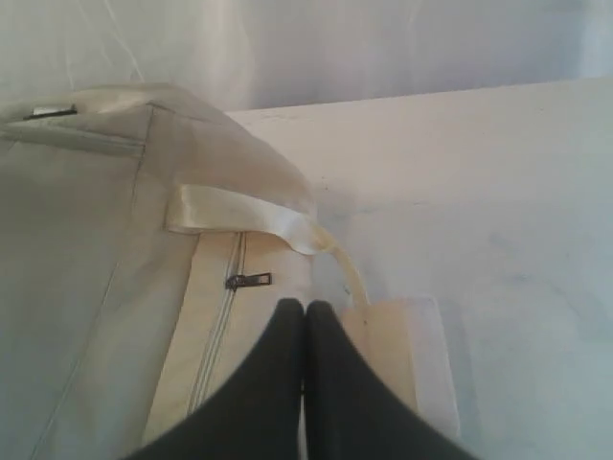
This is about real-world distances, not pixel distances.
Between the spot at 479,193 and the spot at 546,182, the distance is 2.7 inches.
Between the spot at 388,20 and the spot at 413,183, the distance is 11.0 inches.
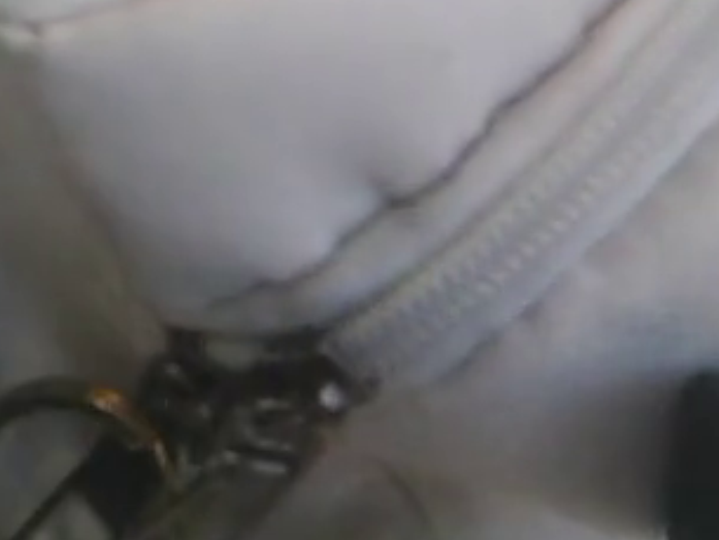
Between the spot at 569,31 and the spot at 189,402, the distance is 2.1 inches.
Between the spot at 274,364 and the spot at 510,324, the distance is 0.9 inches.
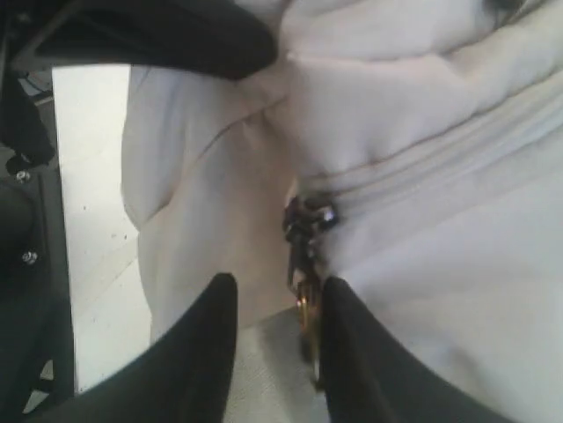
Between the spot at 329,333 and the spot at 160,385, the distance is 1.8 inches.
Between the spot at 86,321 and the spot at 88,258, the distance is 1.8 inches.
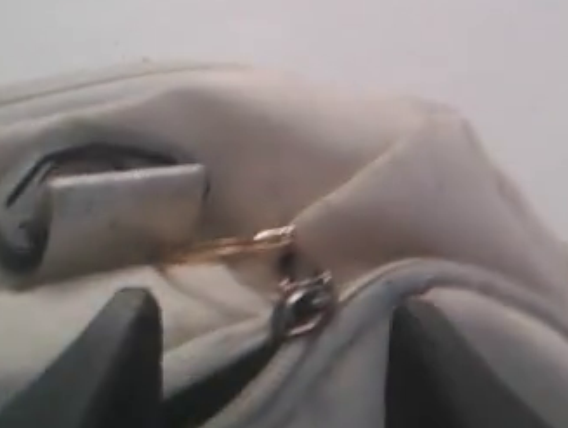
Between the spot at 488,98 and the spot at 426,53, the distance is 1.4 inches.
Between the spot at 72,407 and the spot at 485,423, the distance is 1.6 inches.
